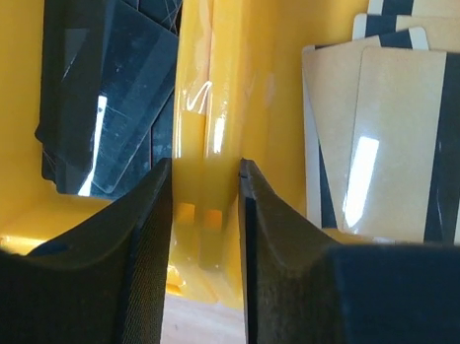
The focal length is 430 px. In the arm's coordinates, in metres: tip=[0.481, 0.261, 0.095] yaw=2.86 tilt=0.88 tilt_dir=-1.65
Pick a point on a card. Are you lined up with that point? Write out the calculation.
Card: pixel (405, 202)
Going straight down, the gripper lands at: (208, 171)
Offset right in the image: about 0.074 m
Offset up in the image: about -0.018 m
Image right, in the arm's axes = (cos(yaw), sin(yaw)) = (cos(2.86), sin(2.86)) = (-0.961, 0.278)
Image up, in the arm's axes = (-sin(yaw), cos(yaw)) = (-0.278, -0.961)
Move = offset right * image right + offset up * image up = 0.074 * (-0.961, 0.278) + (-0.018) * (-0.278, -0.961) = (-0.066, 0.038) m
New position = tip + move = (0.481, 0.261) + (-0.066, 0.038) = (0.415, 0.299) m
Distance to move = sqrt((-0.066)^2 + 0.038^2) = 0.076 m
Lined up (within 0.02 m)? 0.076 >= 0.02, so no
